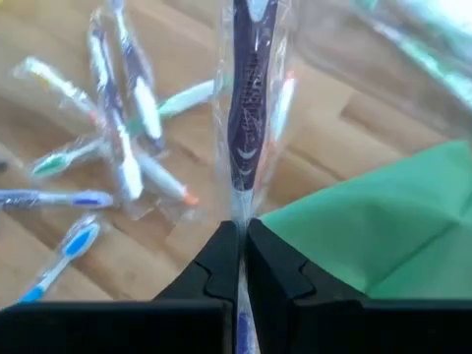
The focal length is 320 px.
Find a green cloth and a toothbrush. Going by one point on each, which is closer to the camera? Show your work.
Green cloth: pixel (409, 230), depth ~ 20.6 cm
Toothbrush: pixel (139, 74), depth ~ 27.9 cm
Comparison: 20.6 < 27.9
Closer to the camera: green cloth
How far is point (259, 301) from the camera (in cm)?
8.0
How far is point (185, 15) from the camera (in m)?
0.30
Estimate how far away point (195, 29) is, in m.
0.29
